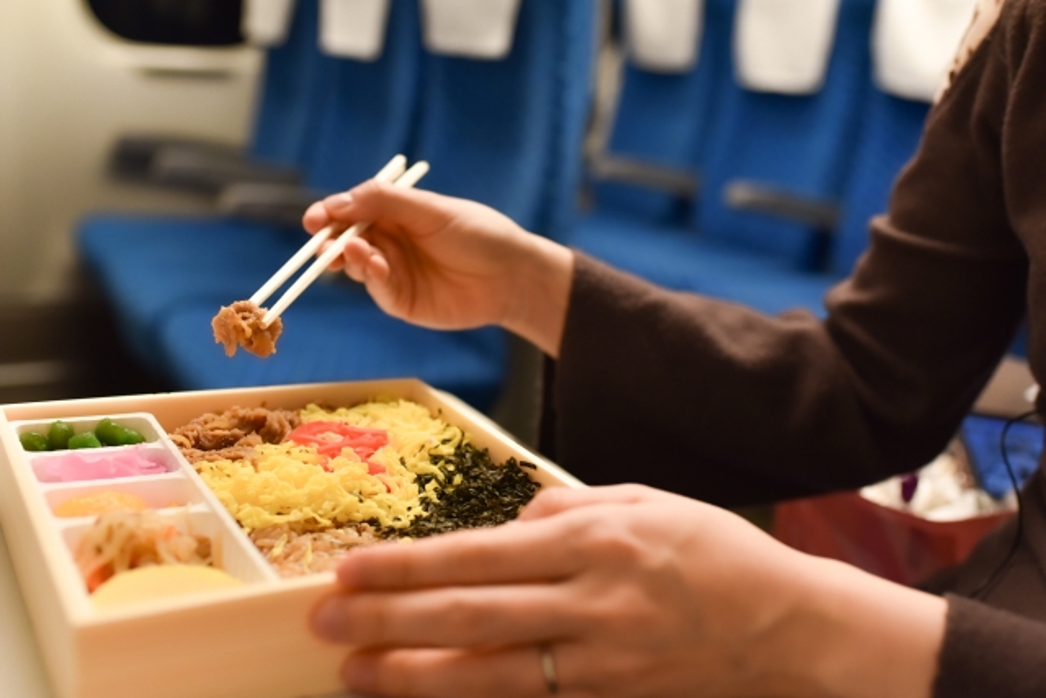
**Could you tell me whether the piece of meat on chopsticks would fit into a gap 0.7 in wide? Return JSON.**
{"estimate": false}

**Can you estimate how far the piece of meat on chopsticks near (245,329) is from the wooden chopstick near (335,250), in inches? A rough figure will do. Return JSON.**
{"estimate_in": 3}

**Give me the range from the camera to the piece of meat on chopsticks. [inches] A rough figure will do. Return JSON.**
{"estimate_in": 37}

